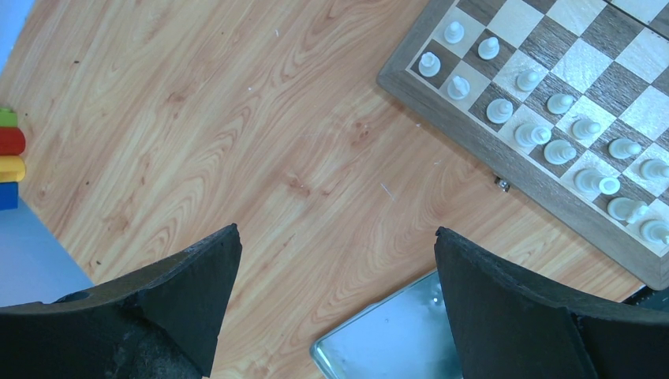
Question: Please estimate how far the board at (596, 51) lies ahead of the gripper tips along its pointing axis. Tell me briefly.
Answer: Roughly 165 mm.

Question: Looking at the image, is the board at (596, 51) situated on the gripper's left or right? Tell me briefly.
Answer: Looks like right.

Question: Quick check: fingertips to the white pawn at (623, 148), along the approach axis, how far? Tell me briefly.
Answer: Estimated 104 mm.

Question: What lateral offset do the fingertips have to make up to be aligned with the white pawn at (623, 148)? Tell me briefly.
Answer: Maybe 212 mm right.

